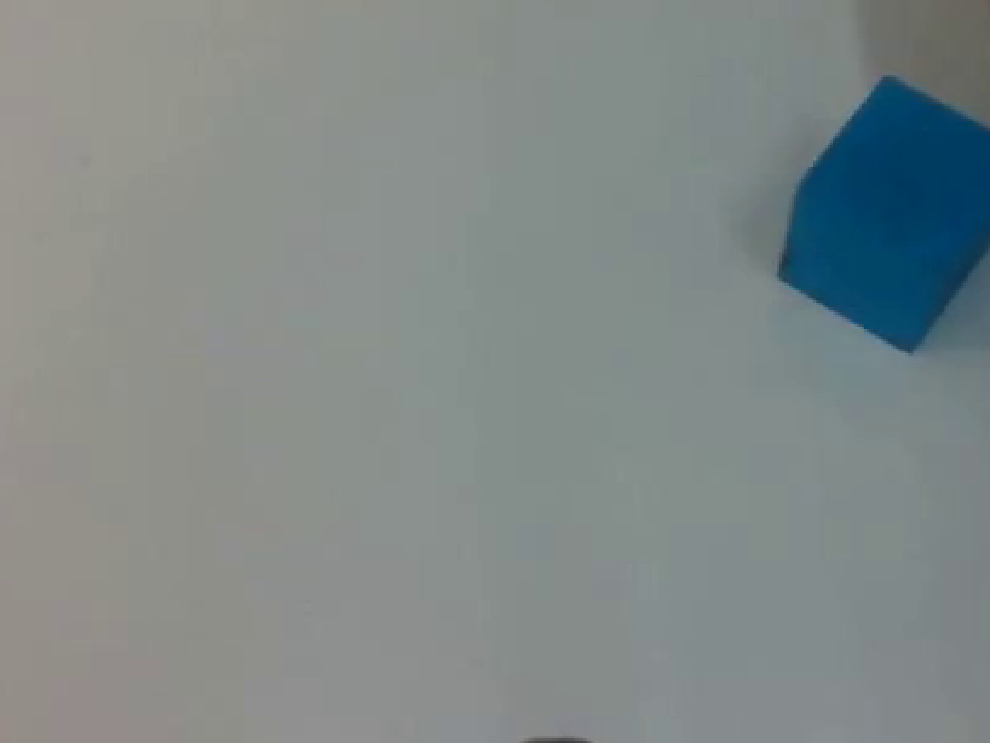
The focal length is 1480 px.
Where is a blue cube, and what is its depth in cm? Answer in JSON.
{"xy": [899, 211], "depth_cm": 41.7}
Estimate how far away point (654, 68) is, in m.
0.50
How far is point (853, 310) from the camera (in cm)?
45.2
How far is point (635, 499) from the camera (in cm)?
43.0
